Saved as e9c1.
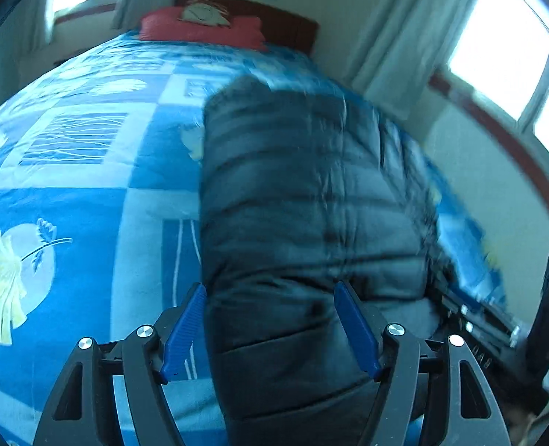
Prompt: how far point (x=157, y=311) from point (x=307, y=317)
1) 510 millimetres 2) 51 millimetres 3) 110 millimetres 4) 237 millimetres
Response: 3

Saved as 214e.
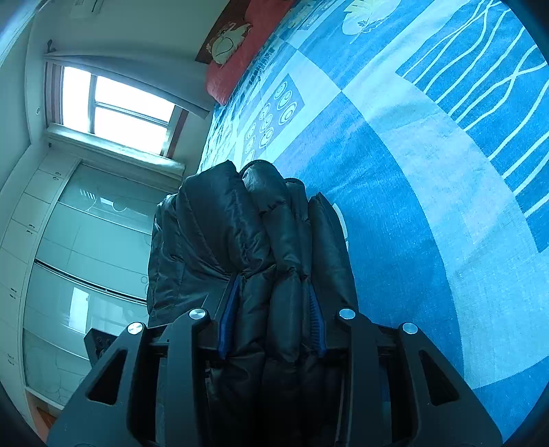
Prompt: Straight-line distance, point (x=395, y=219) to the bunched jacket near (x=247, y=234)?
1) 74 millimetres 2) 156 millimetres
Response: 1

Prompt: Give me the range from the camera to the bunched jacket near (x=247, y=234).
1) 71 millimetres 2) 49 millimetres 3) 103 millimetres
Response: 3

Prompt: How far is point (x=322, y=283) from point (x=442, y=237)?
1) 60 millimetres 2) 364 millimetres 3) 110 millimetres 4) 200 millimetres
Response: 1

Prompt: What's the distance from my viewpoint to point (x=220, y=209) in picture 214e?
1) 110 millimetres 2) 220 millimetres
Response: 1

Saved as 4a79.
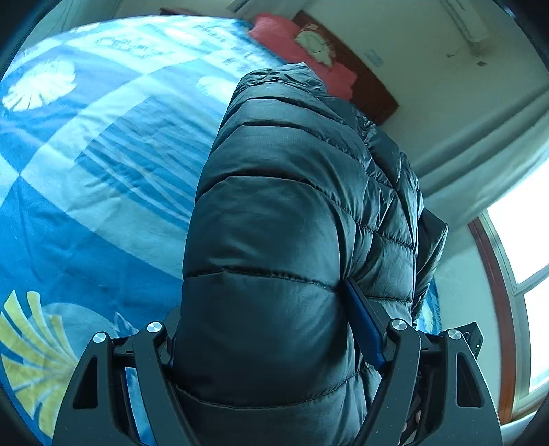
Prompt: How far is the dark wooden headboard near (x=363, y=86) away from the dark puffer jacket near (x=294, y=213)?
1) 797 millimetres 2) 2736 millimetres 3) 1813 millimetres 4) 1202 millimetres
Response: 3

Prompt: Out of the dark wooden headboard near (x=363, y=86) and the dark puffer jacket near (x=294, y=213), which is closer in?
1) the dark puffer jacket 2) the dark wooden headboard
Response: 1

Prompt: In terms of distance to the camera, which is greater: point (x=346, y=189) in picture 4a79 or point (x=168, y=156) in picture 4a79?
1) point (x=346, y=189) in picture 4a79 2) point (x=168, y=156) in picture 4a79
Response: 2

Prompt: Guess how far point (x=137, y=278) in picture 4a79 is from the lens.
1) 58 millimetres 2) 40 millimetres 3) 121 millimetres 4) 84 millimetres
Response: 3

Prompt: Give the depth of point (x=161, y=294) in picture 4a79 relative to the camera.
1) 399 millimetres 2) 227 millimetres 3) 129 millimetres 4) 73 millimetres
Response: 3

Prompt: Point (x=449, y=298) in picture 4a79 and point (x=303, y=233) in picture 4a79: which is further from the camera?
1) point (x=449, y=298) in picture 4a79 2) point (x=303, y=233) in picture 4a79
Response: 1

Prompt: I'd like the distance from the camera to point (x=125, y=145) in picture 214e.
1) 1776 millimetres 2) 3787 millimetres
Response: 1

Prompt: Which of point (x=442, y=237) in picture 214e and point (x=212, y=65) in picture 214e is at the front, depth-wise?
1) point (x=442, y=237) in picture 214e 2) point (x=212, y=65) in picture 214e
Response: 1

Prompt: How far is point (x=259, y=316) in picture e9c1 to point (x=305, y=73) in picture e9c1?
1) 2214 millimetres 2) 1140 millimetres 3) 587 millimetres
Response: 2

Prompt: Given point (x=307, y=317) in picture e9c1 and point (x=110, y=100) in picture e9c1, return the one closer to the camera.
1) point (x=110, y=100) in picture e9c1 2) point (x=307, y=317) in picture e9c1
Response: 2

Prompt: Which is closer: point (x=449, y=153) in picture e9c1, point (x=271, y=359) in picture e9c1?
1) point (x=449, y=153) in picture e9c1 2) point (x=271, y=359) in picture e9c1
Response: 2

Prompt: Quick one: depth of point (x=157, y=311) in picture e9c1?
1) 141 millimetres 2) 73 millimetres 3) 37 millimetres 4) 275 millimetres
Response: 1

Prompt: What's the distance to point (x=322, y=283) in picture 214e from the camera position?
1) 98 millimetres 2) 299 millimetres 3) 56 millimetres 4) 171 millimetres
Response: 1

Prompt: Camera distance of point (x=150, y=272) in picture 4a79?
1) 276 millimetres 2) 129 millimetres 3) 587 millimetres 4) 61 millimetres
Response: 2

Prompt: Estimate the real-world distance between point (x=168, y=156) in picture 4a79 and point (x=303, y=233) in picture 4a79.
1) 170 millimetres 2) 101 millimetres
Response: 1

